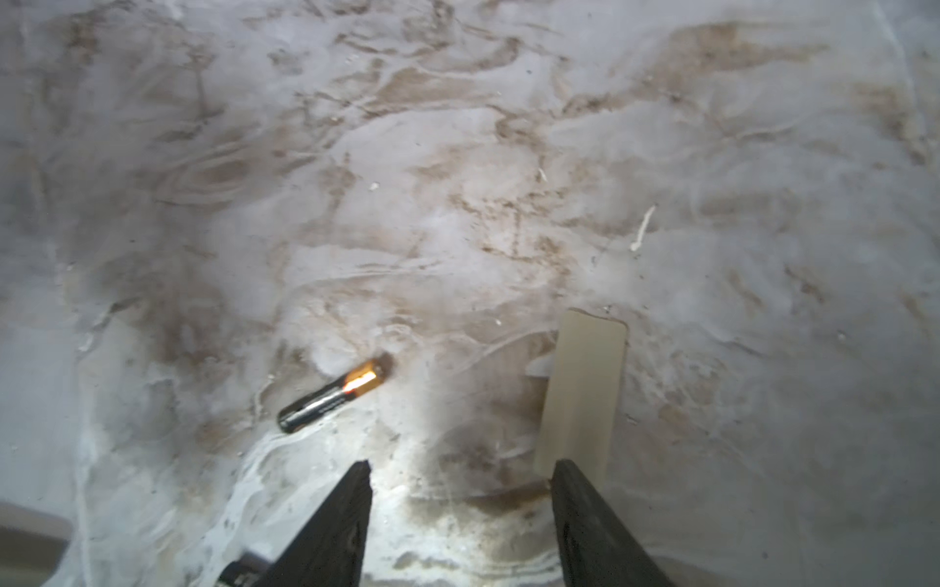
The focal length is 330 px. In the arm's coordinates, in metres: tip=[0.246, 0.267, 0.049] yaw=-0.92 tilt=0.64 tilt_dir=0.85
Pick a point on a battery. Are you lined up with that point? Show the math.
Battery: pixel (335, 393)
Where the gripper would land if it went straight down: (471, 444)
Gap right in the image ≈ -0.050 m
Gap up in the image ≈ 0.018 m
Image right, in the arm's axes = (cos(yaw), sin(yaw)) = (cos(-0.92), sin(-0.92)) = (0.606, -0.796)
Image up, in the arm's axes = (-sin(yaw), cos(yaw)) = (0.796, 0.606)
Move = gap right · image right + gap up · image up = -0.050 · (0.606, -0.796) + 0.018 · (0.796, 0.606) = (-0.016, 0.051) m
Target = tip + move = (0.246, 0.267) + (-0.016, 0.051) = (0.230, 0.318) m
Distance to move = √((-0.016)² + 0.051²) = 0.053 m
Lined up (within 0.02 m)? 0.053 ≥ 0.02, so no
